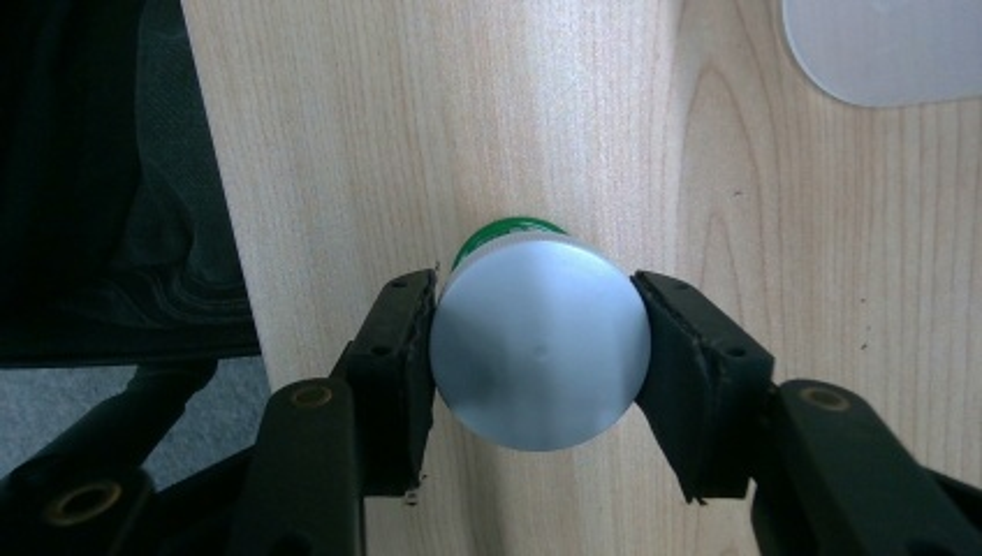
Width-wise, the round container comes in at 3.9 centimetres.
The distance between the lens and the round container is 8.6 centimetres.
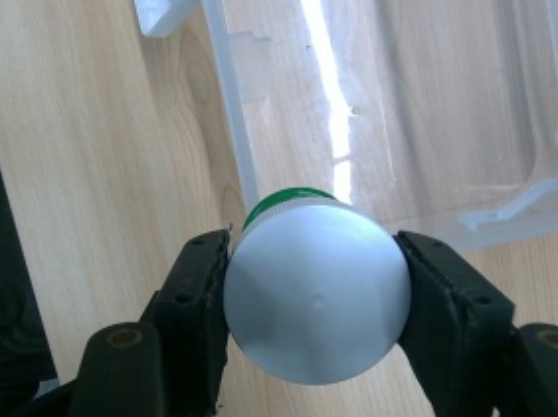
The distance between the lens and the round container is 8.8 centimetres.
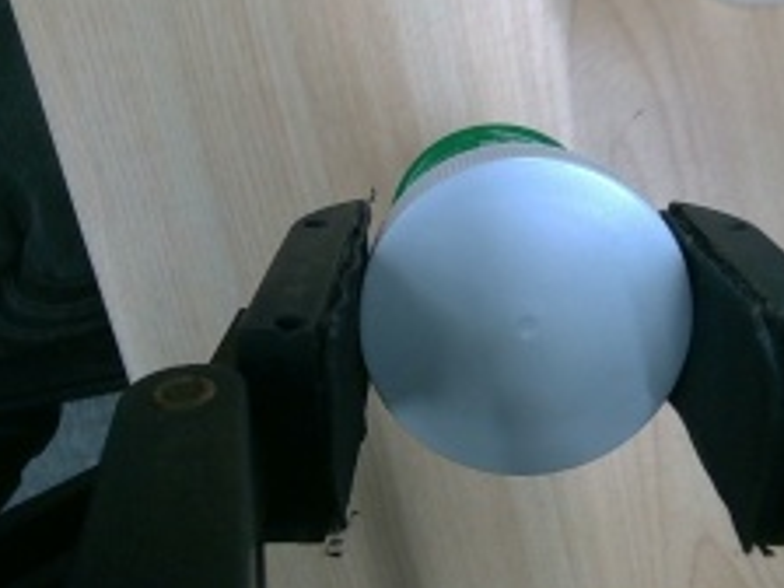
The distance between the lens and the round container seen at (526, 327) is 8.8 centimetres.
